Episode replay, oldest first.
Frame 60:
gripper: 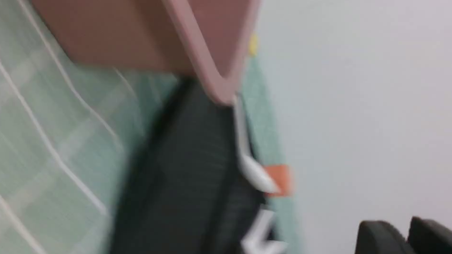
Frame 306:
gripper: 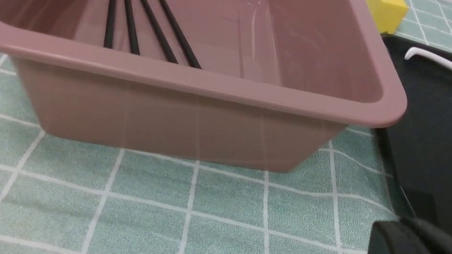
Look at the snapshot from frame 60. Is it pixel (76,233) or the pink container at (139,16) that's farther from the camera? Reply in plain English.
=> Of the pair pixel (76,233) and the pink container at (139,16), the one farther out is pixel (76,233).
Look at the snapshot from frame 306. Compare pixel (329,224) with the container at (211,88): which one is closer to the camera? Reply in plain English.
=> Comparing how far pixel (329,224) and the container at (211,88) are from the camera, the nearer is the container at (211,88).
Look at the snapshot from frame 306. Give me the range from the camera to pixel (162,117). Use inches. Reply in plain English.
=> From the look of it, pixel (162,117) is 9.0 in from the camera.
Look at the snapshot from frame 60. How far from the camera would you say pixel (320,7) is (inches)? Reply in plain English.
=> In camera coordinates, pixel (320,7) has a depth of 24.3 in.
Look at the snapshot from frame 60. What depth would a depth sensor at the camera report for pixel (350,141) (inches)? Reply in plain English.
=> The photo places pixel (350,141) at a depth of 27.6 in.
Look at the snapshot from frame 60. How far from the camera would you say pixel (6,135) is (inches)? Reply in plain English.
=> The photo places pixel (6,135) at a depth of 7.7 in.
